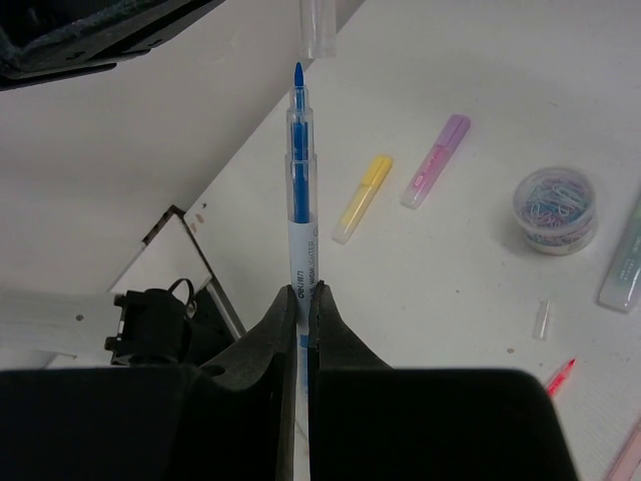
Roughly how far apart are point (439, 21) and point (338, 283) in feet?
1.25

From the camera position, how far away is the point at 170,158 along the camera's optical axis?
2.218 feet

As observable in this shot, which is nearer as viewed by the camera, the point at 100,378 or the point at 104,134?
the point at 100,378

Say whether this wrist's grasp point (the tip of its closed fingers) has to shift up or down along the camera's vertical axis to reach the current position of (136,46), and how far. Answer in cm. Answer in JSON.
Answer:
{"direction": "up", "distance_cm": 7.8}

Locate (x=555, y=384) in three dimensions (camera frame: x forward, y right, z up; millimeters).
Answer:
(304, 181, -110)

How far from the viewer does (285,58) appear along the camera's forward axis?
67.9 cm

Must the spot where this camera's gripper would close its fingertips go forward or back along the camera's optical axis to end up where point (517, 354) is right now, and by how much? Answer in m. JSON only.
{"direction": "forward", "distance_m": 0.180}

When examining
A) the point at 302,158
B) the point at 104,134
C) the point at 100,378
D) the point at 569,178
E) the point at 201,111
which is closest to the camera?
the point at 100,378

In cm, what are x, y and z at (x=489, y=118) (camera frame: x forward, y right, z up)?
(43.2, 18.3, 13.7)

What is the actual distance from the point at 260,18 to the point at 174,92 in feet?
0.59

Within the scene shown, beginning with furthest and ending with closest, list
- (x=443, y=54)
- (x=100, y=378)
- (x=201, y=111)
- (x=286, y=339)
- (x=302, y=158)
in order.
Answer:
(x=201, y=111) → (x=443, y=54) → (x=302, y=158) → (x=286, y=339) → (x=100, y=378)

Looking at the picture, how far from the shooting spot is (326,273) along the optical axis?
475mm

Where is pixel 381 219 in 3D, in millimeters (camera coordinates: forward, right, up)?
(460, 68, 27)

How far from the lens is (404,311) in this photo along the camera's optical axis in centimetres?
40.1

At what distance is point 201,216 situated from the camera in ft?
2.20

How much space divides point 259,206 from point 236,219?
0.153 ft

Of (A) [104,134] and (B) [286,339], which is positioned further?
(A) [104,134]

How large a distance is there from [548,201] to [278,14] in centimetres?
52.6

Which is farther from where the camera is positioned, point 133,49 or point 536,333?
point 536,333

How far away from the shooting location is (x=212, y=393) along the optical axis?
0.128ft

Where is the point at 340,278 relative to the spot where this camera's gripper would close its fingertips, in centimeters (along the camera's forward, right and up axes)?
(31.2, 2.6, -2.1)

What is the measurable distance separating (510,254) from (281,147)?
382mm

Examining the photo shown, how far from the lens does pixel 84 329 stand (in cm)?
38.5

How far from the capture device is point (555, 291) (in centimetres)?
33.1

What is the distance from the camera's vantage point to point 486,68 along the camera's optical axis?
18.09 inches

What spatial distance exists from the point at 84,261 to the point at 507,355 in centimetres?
68.9

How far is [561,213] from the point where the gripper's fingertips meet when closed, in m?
0.26
